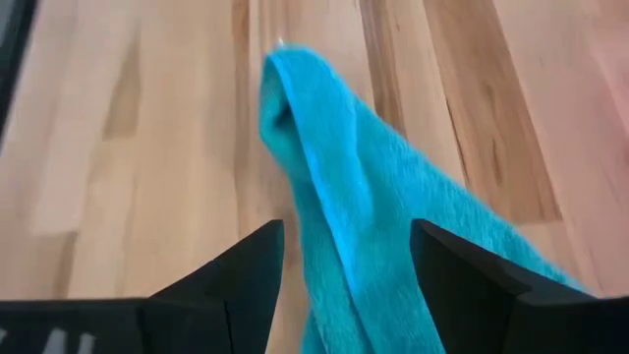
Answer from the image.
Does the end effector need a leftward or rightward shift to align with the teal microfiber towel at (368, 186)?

right

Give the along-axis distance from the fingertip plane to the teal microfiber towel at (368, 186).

around 7.2cm

